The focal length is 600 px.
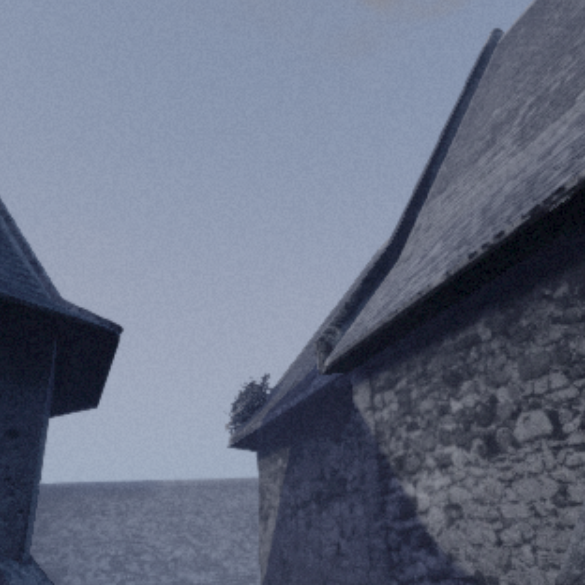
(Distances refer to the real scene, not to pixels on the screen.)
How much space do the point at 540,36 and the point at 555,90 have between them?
8.50 ft

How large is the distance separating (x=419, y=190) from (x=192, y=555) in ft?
91.9

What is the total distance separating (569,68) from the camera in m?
6.10

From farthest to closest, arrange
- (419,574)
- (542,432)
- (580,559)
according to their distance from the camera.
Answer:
1. (419,574)
2. (542,432)
3. (580,559)

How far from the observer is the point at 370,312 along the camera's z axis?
7.14 meters

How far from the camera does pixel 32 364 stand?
21.7ft

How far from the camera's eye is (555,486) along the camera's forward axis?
14.3ft

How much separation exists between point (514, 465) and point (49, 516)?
32.6 metres

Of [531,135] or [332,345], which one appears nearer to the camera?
[531,135]

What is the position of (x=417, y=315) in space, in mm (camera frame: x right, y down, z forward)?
(1211, 180, 5776)

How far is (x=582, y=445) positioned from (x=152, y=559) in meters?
30.8

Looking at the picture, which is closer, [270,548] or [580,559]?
[580,559]

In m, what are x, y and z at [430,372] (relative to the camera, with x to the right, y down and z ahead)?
(1.36, 0.72, 5.94)

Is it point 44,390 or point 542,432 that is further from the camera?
point 44,390

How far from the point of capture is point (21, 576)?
19.5 feet

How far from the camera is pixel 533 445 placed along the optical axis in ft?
15.0

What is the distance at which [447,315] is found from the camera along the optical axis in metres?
5.71

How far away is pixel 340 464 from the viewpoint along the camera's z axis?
9249 millimetres

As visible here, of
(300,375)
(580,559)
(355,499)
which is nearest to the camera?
(580,559)

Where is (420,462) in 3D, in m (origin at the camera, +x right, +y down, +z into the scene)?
(1.26, 1.58, 6.02)

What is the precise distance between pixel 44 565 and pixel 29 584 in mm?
27297

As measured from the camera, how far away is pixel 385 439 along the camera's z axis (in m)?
6.71

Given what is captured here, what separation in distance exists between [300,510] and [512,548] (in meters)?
6.21
